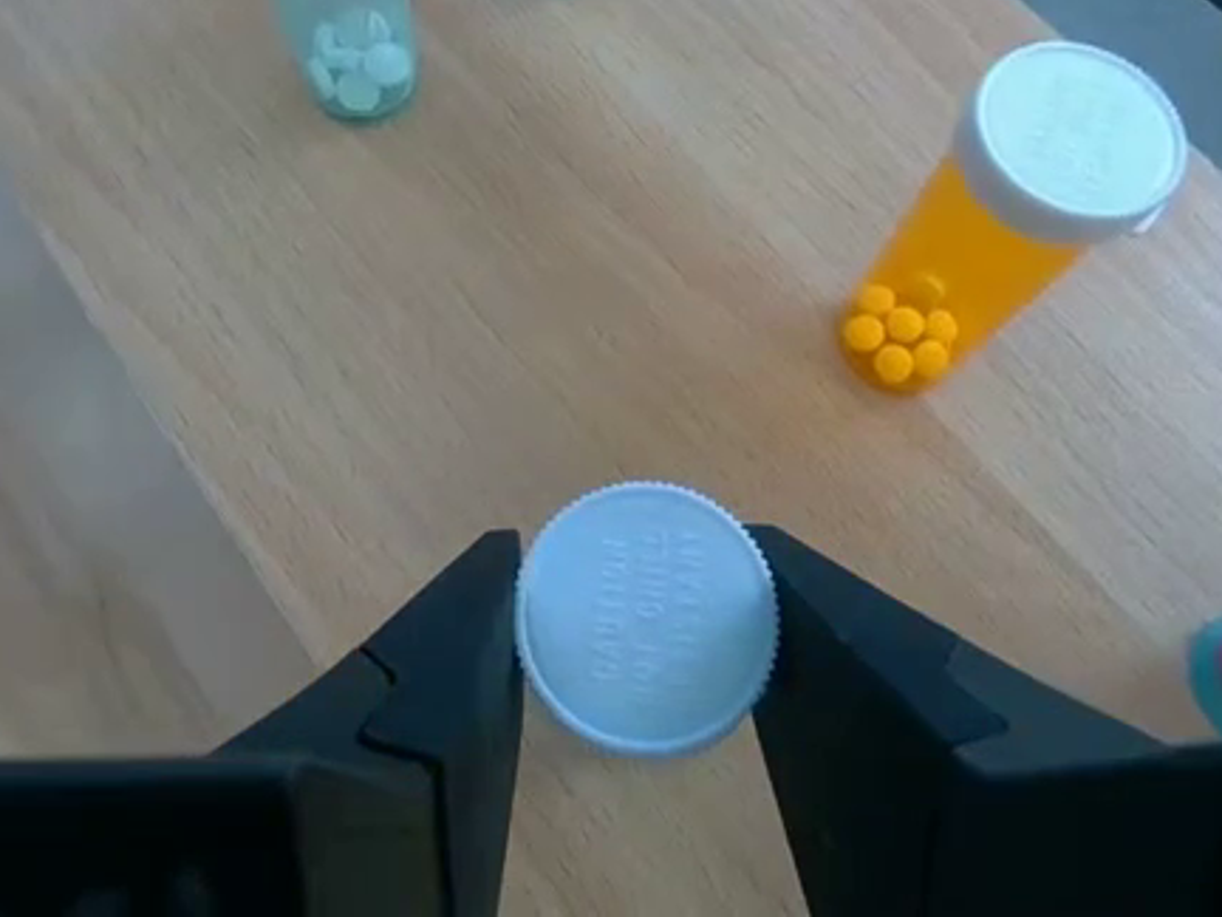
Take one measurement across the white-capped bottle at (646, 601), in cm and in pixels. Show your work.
True span ≈ 2.6 cm
Edges: (646, 482), (646, 754)
Span in pixels = 754 - 482 = 272 px
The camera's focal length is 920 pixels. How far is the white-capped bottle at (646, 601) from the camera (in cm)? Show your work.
Distance from the camera = focal length · true span / span in pixels = 920 · 2.6 / 272 = 8.8 cm
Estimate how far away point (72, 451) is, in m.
0.20
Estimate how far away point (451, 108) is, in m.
0.18
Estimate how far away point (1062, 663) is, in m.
0.15
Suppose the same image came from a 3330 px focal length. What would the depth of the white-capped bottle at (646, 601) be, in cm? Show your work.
Distance from the camera = focal length · true span / span in pixels = 3330 · 2.6 / 272 = 31.8 cm
